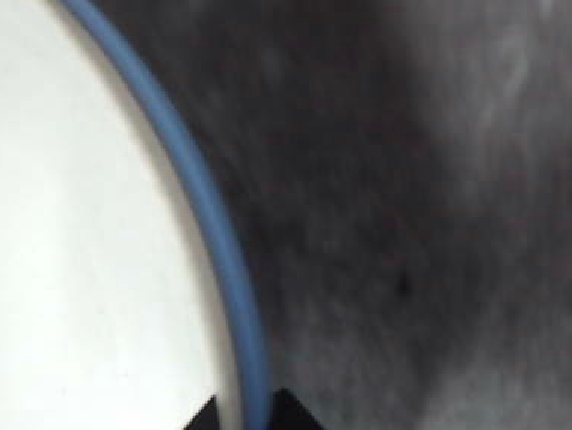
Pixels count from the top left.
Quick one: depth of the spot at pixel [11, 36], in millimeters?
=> Looks like 155 millimeters.
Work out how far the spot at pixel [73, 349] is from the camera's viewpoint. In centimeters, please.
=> It's about 16.2 centimeters away.
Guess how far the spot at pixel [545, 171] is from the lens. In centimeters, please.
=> Depth: 12.5 centimeters.
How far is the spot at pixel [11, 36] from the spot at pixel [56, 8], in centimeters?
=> It comes to 1.5 centimeters.
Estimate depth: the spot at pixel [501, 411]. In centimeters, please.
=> It's about 13.1 centimeters away.
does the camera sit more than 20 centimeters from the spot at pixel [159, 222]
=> No.
